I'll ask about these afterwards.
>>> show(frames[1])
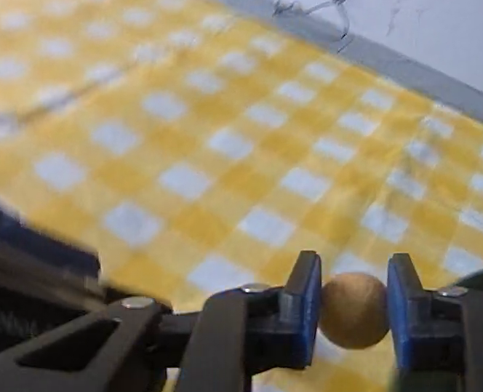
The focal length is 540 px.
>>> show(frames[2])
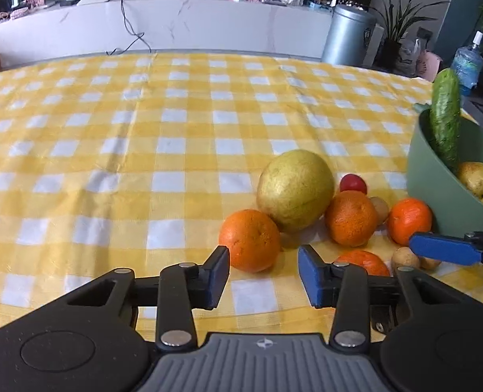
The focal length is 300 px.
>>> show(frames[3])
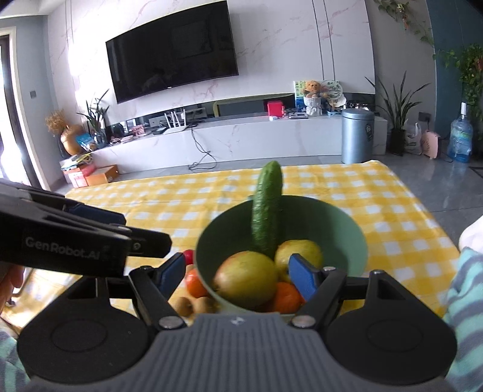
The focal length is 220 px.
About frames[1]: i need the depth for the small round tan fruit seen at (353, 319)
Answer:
~13.0cm
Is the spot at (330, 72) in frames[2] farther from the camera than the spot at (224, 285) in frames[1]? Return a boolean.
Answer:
true
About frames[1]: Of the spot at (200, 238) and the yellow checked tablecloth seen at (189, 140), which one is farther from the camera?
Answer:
the yellow checked tablecloth seen at (189, 140)
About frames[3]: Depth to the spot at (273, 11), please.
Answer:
~134.2cm
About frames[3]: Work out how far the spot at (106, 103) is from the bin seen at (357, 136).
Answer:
~236.7cm
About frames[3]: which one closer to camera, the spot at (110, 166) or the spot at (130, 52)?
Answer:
the spot at (130, 52)
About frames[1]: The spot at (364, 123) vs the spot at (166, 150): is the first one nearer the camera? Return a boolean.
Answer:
false
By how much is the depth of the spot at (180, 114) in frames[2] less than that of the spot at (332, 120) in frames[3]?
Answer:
121.2cm
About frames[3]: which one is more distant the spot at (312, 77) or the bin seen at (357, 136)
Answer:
the spot at (312, 77)
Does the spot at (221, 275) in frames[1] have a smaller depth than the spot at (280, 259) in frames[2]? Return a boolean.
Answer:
false
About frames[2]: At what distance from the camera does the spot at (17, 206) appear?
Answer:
~22.5cm
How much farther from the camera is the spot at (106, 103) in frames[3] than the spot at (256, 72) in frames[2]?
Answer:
147.3cm
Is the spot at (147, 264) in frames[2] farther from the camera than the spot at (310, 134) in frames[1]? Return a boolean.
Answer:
false
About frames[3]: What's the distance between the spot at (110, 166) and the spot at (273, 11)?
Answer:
~210.8cm
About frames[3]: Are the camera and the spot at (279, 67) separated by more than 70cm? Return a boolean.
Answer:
true
